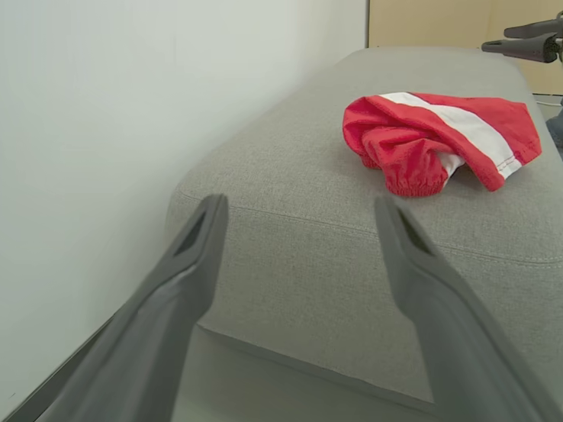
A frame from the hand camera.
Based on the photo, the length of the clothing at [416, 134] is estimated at 0.245 m.
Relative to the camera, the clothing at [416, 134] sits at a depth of 0.445 m.
